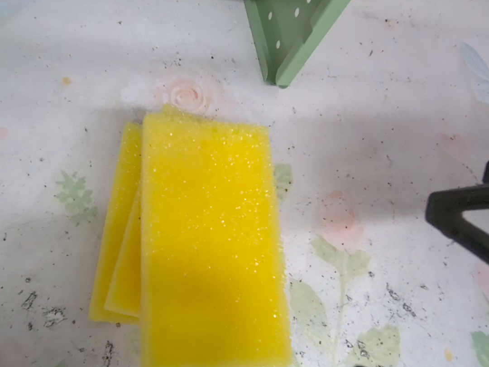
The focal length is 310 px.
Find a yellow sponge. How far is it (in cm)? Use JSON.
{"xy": [214, 311], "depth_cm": 13.5}
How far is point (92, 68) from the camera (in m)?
0.229
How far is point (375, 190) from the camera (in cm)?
26.8
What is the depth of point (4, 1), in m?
0.227
